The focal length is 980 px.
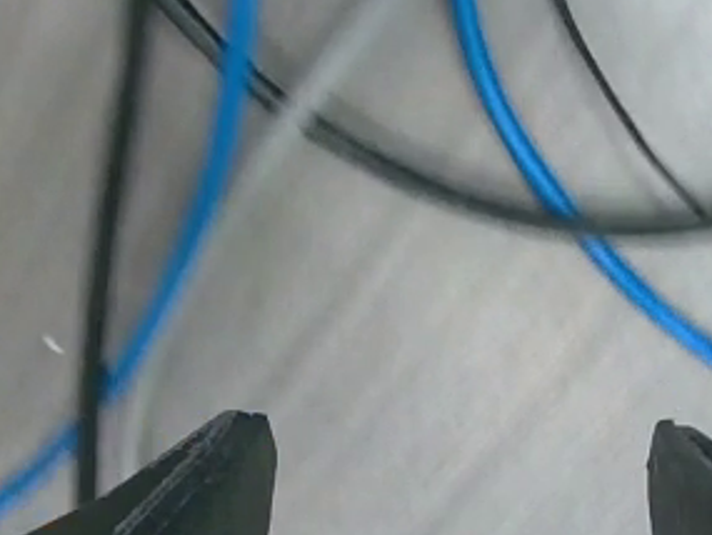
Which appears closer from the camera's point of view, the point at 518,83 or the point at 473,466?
the point at 518,83

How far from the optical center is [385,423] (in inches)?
11.26

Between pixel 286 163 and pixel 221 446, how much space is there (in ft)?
0.475

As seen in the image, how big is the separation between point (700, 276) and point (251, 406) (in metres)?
0.133

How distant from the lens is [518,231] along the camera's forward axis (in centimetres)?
25.9

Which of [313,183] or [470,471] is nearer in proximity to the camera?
[313,183]

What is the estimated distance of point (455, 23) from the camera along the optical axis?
24.3 cm

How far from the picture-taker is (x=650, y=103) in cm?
24.2

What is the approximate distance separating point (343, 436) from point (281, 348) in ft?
0.106

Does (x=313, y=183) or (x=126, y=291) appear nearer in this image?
(x=313, y=183)

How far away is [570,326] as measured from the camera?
26.6cm

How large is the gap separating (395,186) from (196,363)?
8.0cm

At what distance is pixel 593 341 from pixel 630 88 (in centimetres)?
7.0

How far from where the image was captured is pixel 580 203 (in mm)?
254

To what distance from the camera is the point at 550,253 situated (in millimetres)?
260

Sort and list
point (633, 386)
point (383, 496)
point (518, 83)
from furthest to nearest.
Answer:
point (383, 496), point (633, 386), point (518, 83)

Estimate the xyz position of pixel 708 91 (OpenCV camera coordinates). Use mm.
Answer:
(88, -44, 238)

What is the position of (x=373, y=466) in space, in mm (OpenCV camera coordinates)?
(6, 59, 291)

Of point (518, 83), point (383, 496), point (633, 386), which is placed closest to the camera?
point (518, 83)

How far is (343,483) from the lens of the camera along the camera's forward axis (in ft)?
0.970

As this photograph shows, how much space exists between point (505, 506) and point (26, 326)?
0.488 feet

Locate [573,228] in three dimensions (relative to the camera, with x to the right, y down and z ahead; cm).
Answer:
(5.7, -1.0, 25.4)

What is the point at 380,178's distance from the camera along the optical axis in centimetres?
26.0
